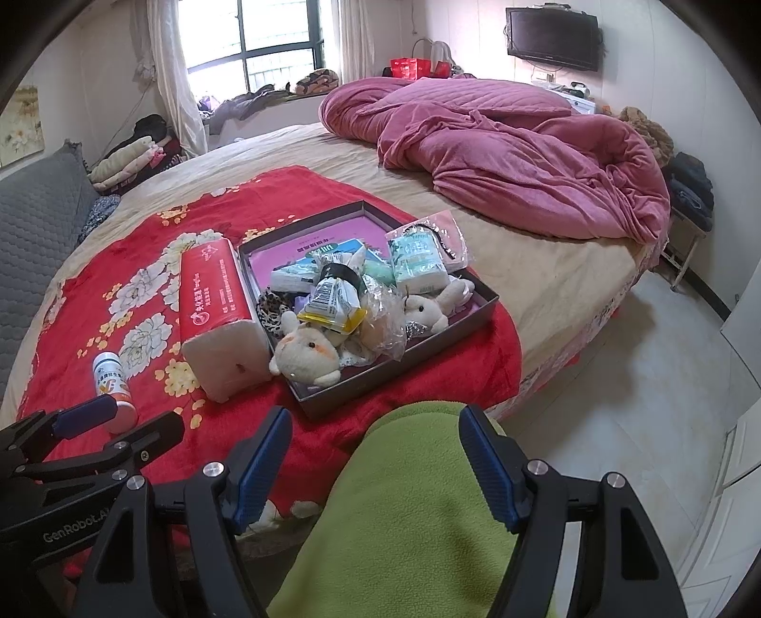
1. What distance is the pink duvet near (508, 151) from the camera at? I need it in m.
~0.431 metres
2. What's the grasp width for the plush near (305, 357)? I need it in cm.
~5.2 centimetres
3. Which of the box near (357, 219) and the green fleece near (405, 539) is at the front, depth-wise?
the green fleece
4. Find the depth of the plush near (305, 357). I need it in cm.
~22.8 centimetres
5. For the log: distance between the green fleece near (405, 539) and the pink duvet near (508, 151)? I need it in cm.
~59.0 centimetres
